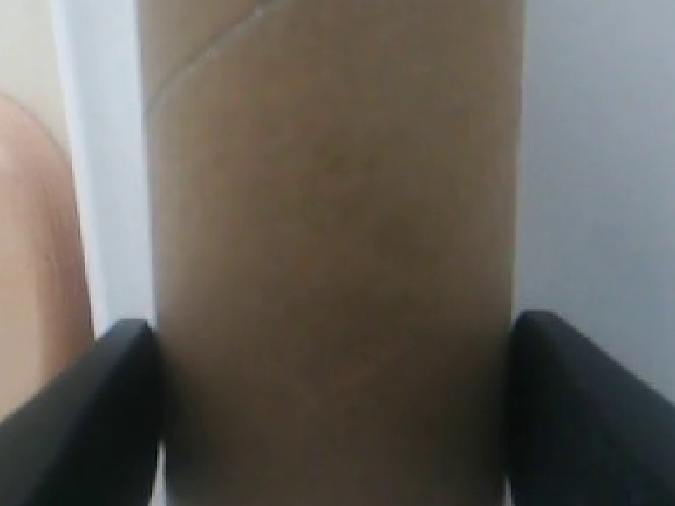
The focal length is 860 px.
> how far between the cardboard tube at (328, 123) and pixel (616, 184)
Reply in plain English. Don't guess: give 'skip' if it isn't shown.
Approximately 69 millimetres.
